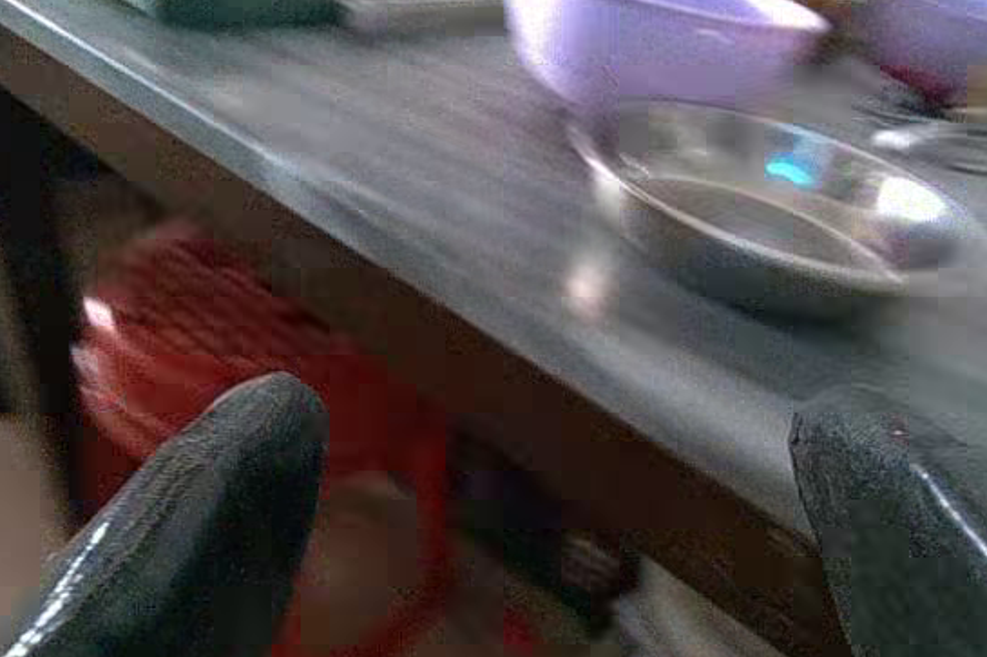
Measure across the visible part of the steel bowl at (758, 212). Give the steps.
Physical size: about 13.0 cm
Opposite edges: (580, 153), (984, 288)
Apparent size = sqrt((984 - 580)^2 + (288 - 153)^2) = 426 px
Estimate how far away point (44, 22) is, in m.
0.324
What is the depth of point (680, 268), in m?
0.217
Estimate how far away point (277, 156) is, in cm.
25.3
